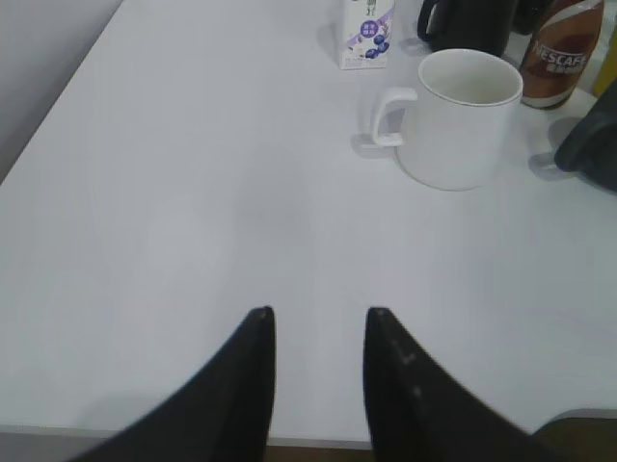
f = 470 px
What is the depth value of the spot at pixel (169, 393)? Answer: 28.6 centimeters
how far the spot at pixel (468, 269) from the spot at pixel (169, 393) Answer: 22.1 centimeters
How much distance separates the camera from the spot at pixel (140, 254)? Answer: 35.5 centimeters
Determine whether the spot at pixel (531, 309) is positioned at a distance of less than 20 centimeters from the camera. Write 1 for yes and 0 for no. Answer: 0
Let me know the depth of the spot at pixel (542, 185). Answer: 41.2 centimeters
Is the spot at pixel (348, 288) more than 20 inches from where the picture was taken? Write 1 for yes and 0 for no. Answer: 0
